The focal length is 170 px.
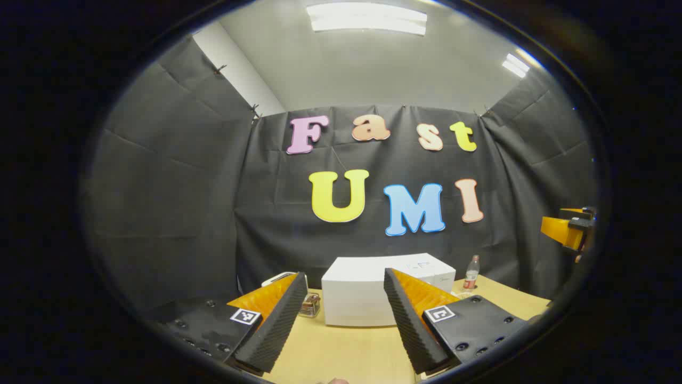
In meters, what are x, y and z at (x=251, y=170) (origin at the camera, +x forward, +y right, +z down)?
(1.011, -0.595, -0.184)

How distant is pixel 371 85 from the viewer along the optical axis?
186.0 centimetres

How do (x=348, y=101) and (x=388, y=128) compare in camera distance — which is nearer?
(x=388, y=128)

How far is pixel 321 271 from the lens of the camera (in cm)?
85.2

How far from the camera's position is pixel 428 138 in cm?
101.1

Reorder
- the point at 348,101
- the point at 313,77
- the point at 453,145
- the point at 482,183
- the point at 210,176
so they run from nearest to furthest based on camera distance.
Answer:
the point at 210,176 → the point at 482,183 → the point at 453,145 → the point at 313,77 → the point at 348,101

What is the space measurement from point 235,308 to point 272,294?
0.110ft

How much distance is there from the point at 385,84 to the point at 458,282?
2.517m

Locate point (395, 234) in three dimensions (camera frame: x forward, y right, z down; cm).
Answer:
(87.3, 29.3, 24.5)

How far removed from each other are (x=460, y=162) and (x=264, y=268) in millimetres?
1509

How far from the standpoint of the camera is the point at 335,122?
112.9cm

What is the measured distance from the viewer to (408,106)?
1129 millimetres

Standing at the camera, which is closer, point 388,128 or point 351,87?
point 388,128

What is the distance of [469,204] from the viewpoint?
85.0 centimetres

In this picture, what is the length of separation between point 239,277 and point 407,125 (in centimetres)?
167.8

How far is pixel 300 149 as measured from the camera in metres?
1.087

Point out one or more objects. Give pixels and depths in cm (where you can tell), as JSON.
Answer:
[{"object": "white microwave", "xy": [356, 298], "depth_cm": 42.6}, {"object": "small glass jar", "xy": [310, 305]}]

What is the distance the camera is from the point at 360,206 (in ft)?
3.046
